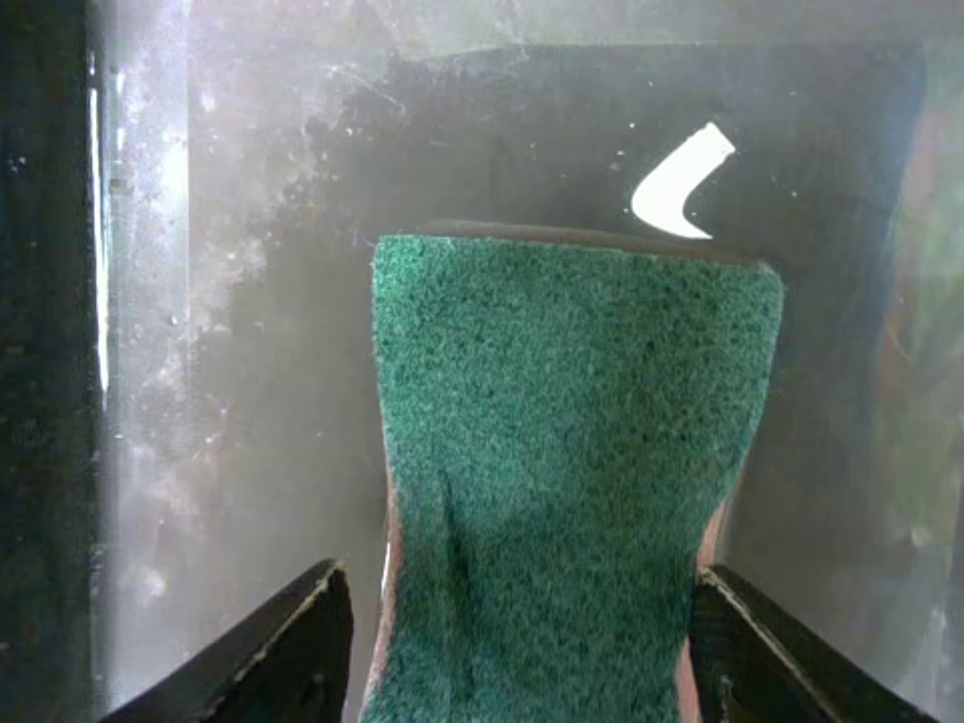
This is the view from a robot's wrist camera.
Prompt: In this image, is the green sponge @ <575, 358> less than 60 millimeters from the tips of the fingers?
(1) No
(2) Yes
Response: (2) Yes

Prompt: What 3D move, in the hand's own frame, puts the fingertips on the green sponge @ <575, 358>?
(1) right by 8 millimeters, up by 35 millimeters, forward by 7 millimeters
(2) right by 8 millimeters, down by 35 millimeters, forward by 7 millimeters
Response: (1) right by 8 millimeters, up by 35 millimeters, forward by 7 millimeters

